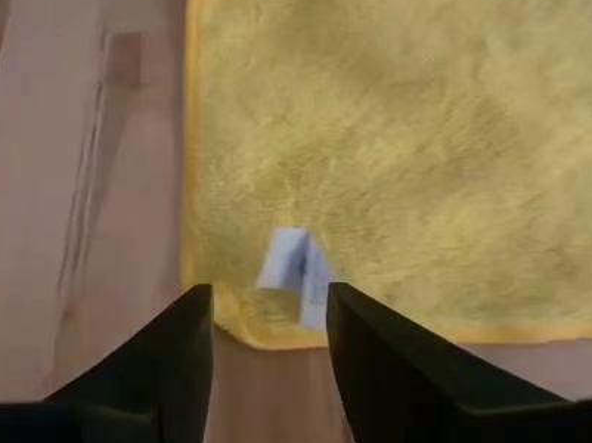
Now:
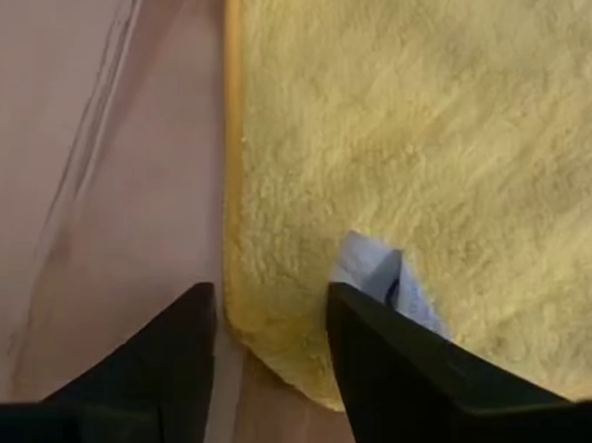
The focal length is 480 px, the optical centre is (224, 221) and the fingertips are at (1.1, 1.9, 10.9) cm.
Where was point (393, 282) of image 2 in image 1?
[304, 255]
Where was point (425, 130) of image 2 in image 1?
[338, 137]
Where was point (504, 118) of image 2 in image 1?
[405, 122]
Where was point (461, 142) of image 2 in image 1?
[367, 144]
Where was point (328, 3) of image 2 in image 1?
[262, 44]
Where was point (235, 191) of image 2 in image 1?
[189, 194]
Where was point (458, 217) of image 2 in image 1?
[360, 204]
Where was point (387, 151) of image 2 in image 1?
[305, 156]
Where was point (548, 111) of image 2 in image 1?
[444, 112]
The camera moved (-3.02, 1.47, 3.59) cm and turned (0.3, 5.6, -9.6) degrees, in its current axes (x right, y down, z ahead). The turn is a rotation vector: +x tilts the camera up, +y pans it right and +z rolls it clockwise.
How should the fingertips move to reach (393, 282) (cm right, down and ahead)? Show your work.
In image 1: (304, 255)
Lens distortion: small
With the camera's turn undone = (304, 255) rotated by (-0.3, -5.6, 9.6) degrees = (250, 266)
Parallax in x = 250 - 393 = -143 px
Pixels from centre = 250 - 224 = 26 px
Depth = (focal length × move right - pixels from centre × move ahead) / parallax = (480 × (-3.02) - 26 × 3.59) / (-143) = (-1449.6 - 93.34) / (-143) = -1542.94 / (-143) = 10.8 cm
Right of the camera = (x - centre x) × depth / focal length = (393 - 224) × 10.8 / 480 = 3.8 cm
Down from the camera = (y - centre y) × depth / focal length = (282 - 221) × 10.8 / 480 = 1.4 cm
From the fingertips = (right, down, depth) - fingertips = (3.8, 1.4, 10.8) - (1.1, 1.9, 10.9) = (2.7, -0.5, -0.1) cm
Between the fingers? maybe
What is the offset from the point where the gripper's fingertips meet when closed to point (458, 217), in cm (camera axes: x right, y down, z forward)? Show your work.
In image 1: (360, 204)
Lens distortion: small
With the camera's turn undone = (360, 204) rotated by (-0.3, -5.6, 9.6) degrees = (311, 225)
Parallax in x = 311 - 458 = -147 px
Pixels from centre = 311 - 224 = 87 px
Depth = (focal length × move right - pixels from centre × move ahead) / parallax = (480 × (-3.02) - 87 × 3.59) / (-147) = (-1449.6 - 312.33) / (-147) = -1761.93 / (-147) = 12.0 cm
Right of the camera = (x - centre x) × depth / focal length = (458 - 224) × 12.0 / 480 = 5.8 cm
Down from the camera = (y - centre y) × depth / focal length = (217 - 221) × 12.0 / 480 = -0.1 cm
From the fingertips = (right, down, depth) - fingertips = (5.8, -0.1, 12.0) - (1.1, 1.9, 10.9) = (4.7, -2.0, 1.1) cm
Between the fingers? no
